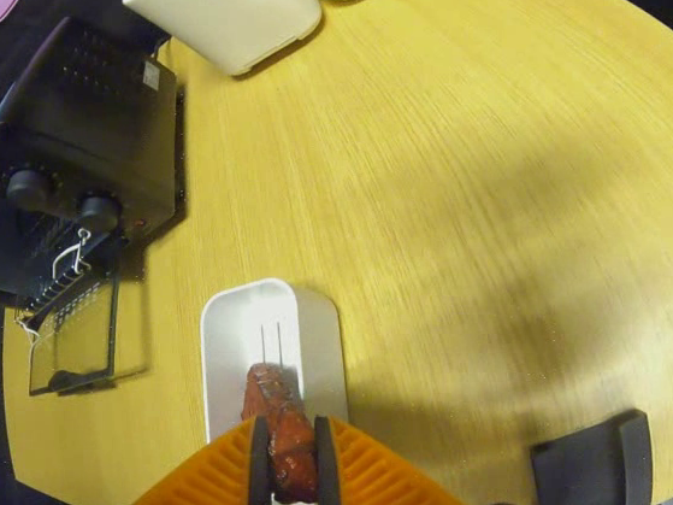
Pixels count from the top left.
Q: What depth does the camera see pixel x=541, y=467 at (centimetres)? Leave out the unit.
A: 14.5
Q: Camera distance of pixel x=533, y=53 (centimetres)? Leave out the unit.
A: 20.4
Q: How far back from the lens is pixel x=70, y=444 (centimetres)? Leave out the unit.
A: 38.5
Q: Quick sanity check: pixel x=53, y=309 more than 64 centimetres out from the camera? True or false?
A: false
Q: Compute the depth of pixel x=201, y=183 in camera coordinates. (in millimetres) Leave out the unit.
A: 344
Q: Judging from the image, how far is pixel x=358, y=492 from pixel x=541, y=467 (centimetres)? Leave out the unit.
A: 12.1
